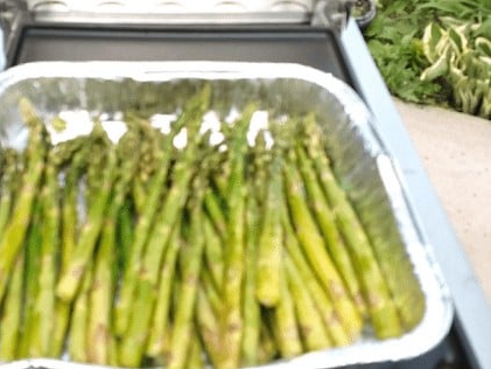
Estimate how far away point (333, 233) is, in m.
0.452
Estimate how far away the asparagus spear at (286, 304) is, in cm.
39.3
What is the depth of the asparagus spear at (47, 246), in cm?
42.2
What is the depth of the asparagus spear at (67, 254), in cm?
45.8
